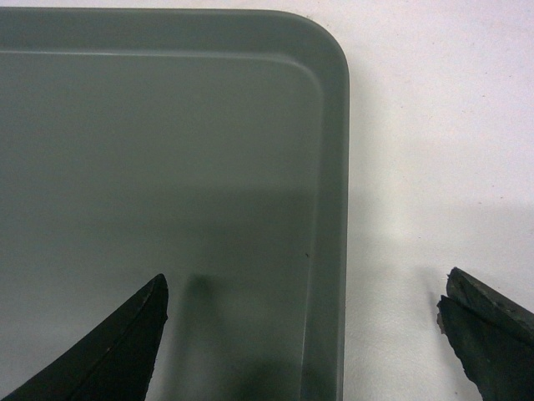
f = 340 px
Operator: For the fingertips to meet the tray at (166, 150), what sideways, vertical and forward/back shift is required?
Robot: 5.2 cm left, 2.3 cm up, 4.9 cm forward
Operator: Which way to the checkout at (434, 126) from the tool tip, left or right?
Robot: Right
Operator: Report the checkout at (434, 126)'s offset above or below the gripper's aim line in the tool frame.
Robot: 3.1 cm up
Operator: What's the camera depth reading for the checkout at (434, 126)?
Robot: 13.4 cm
